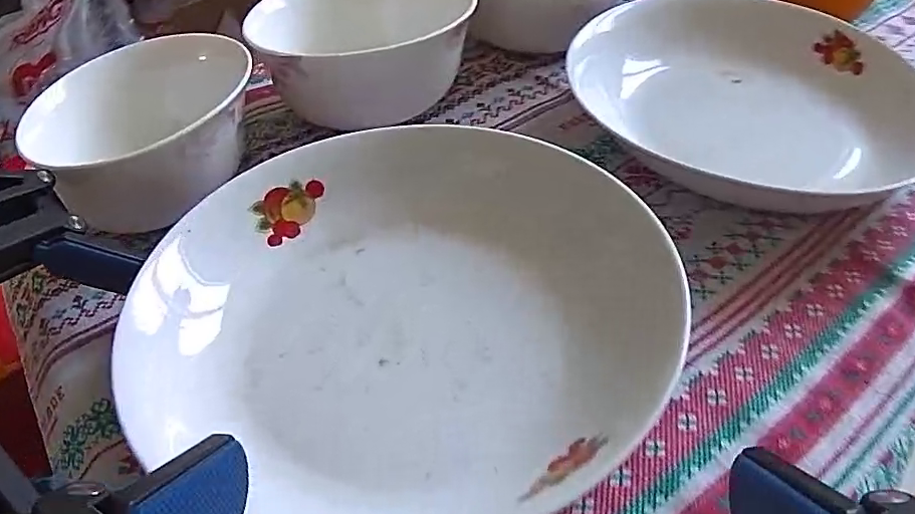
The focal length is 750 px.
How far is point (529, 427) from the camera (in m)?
0.222
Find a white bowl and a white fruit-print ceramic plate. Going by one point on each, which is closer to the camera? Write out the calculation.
White bowl: at (374, 22), depth ≈ 37.6 cm
White fruit-print ceramic plate: at (435, 330), depth ≈ 25.3 cm
Compare the depths: 25.3 < 37.6
Closer to the camera: white fruit-print ceramic plate
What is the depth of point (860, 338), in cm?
24.7
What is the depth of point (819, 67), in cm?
36.4
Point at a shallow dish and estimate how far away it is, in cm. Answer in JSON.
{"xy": [758, 103], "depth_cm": 35.4}
